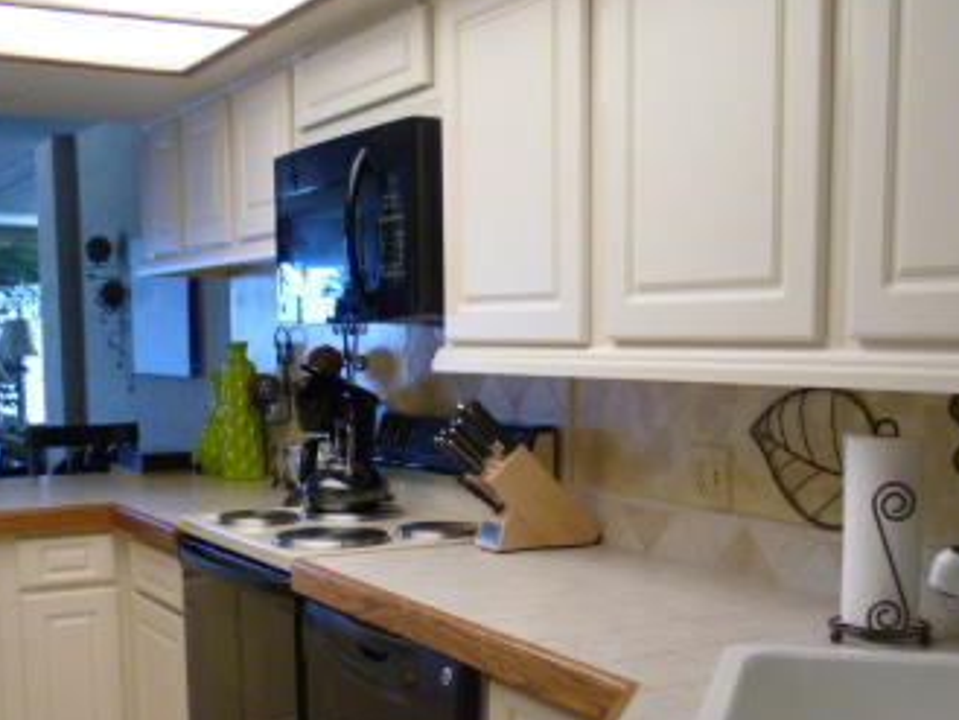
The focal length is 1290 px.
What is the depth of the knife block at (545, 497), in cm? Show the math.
Opposite edges: (478, 531), (601, 531)
Real size ≈ 28.3 cm
Size in pixels = 601 − 478 = 123 px
Distance from the camera = focal length × real size ÷ size in pixels = 1290 × 28.3 ÷ 123 = 296.8 cm
